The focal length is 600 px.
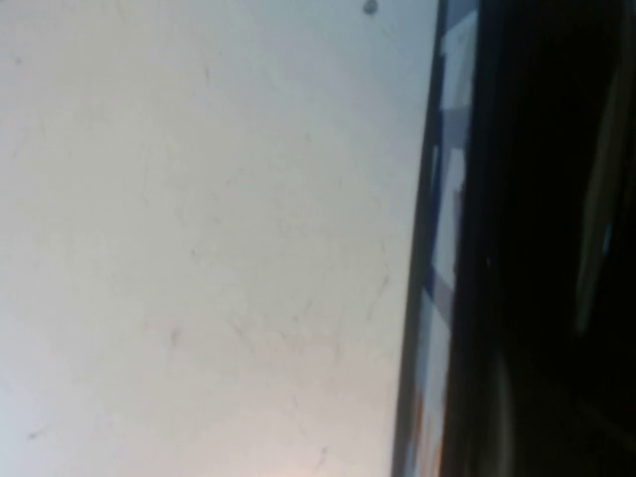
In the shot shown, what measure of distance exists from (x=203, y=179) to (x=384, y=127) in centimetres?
4.4

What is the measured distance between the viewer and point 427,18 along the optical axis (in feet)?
0.438

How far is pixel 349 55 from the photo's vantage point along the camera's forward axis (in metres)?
0.136

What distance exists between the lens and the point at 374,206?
141 mm

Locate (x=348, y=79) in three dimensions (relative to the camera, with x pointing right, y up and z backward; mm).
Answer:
(7, 39, -137)

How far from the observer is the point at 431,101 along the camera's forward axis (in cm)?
13.6

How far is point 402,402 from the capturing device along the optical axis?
5.90 inches

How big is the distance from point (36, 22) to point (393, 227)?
9.4 centimetres

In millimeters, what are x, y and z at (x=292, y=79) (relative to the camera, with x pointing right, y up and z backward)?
(-5, 39, -138)

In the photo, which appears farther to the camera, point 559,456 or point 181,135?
point 181,135

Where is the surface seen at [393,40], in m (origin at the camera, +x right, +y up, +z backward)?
(0.017, 0.047, -0.135)

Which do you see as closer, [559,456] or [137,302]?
[559,456]

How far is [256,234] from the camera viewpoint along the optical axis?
14.4 cm

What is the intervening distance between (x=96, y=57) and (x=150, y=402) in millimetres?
84

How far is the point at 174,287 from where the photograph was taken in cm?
14.7

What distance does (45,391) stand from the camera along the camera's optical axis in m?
0.154

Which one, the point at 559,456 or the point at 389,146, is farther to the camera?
the point at 389,146

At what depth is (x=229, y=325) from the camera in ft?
0.487

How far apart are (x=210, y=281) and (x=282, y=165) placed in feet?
0.109

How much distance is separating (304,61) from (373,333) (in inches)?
2.60

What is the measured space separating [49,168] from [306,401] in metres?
0.084
